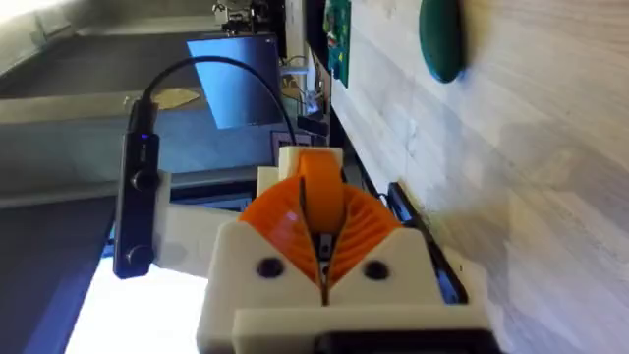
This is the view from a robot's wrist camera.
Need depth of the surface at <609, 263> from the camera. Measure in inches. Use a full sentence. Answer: Seen from the camera, the surface at <609, 263> lies at a depth of 7.7 inches.
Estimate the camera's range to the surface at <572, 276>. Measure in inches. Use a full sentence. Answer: In camera coordinates, the surface at <572, 276> has a depth of 8.7 inches.
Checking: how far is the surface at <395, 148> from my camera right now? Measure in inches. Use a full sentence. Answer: The surface at <395, 148> has a depth from the camera of 19.5 inches.
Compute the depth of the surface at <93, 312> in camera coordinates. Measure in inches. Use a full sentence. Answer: The surface at <93, 312> has a depth from the camera of 109.1 inches.
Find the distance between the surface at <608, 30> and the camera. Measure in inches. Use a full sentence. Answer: Seen from the camera, the surface at <608, 30> lies at a depth of 7.2 inches.
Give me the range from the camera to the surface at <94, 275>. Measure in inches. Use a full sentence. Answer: As far as I can tell, the surface at <94, 275> is 112.9 inches from the camera.
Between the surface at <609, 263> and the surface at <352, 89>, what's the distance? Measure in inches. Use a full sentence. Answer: distance from the surface at <609, 263> to the surface at <352, 89> is roughly 21.6 inches
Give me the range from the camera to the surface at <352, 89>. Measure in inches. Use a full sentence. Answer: The surface at <352, 89> lies at roughly 27.3 inches from the camera.
